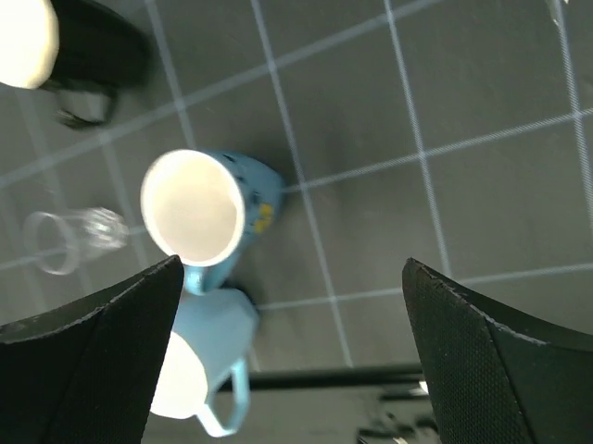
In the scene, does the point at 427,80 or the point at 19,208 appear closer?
the point at 427,80

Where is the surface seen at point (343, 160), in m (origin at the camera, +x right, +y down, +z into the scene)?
(0.039, -0.052, 0.310)

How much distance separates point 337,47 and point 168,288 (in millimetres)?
244

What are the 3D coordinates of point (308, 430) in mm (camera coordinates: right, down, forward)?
(11, 217, 374)

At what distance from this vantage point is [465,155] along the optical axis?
0.276 meters

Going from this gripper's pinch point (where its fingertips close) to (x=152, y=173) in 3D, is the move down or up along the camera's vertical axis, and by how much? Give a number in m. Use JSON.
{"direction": "up", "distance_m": 0.052}

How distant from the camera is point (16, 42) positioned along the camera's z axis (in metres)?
0.263

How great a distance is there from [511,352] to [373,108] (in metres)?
0.250

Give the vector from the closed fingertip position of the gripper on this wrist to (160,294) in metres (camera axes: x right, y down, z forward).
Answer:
(-0.045, 0.008, -0.023)

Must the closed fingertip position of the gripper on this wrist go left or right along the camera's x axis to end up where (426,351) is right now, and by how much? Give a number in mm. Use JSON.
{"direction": "right", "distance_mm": 47}

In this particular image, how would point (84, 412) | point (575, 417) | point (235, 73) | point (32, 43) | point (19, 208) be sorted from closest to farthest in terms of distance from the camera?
point (575, 417) → point (84, 412) → point (32, 43) → point (235, 73) → point (19, 208)

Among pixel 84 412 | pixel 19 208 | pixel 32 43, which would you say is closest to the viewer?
pixel 84 412

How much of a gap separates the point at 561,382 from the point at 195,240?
23.1 cm

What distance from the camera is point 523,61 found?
0.251 metres

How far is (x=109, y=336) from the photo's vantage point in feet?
0.304

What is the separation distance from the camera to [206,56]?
0.336 meters

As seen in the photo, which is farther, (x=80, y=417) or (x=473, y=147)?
(x=473, y=147)

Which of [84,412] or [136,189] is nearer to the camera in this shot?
[84,412]

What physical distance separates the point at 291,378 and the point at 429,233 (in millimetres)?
207

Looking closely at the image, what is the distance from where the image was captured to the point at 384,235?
1.017 ft

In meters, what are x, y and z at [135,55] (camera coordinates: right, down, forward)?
(-0.152, -0.155, 0.336)

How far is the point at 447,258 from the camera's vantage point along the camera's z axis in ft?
0.970

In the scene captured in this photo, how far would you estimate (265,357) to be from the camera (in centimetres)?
38.0

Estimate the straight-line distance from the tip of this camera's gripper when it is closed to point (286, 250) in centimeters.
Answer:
19.7

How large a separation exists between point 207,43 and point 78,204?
0.252 metres

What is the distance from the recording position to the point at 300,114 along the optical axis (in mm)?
315
